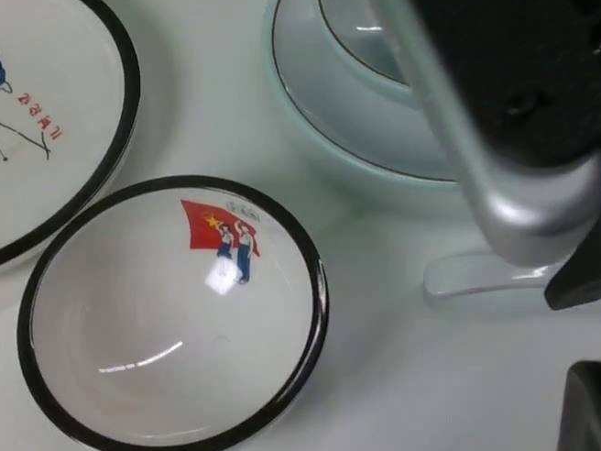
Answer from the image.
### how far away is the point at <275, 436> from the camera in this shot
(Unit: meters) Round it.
Approximately 0.34 m

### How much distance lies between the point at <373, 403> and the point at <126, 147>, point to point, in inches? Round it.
Approximately 6 in

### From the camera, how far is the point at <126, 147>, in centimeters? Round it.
Approximately 39 cm

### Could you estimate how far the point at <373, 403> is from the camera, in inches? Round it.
Approximately 13 in

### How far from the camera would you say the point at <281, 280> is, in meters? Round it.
Approximately 0.33 m

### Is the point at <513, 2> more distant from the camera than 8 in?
No

